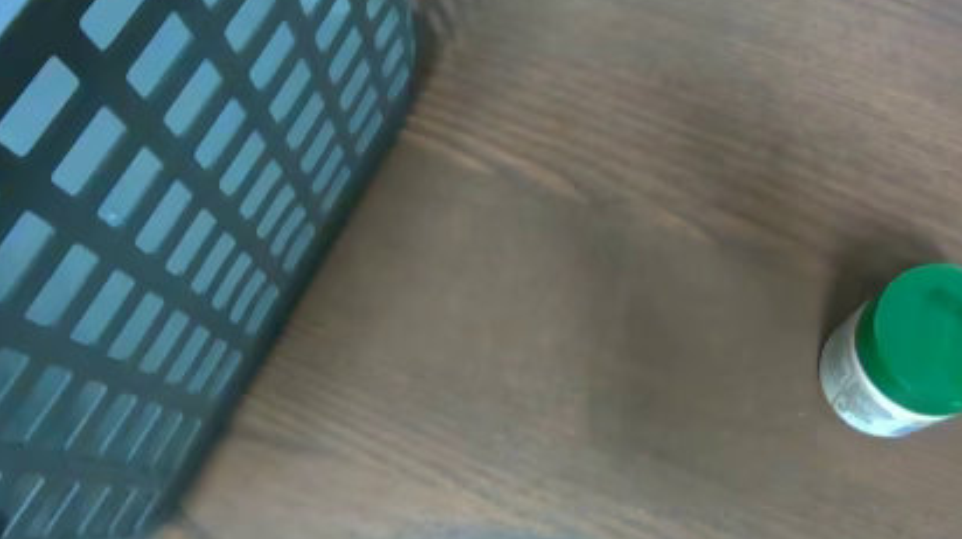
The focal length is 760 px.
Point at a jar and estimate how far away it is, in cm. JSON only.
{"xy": [918, 360], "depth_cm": 33.0}
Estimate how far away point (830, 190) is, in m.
0.446
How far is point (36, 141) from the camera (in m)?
0.189
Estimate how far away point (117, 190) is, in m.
0.229
